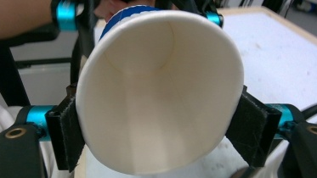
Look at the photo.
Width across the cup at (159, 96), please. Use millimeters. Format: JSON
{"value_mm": 74}
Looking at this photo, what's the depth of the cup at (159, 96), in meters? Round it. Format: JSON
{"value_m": 0.14}
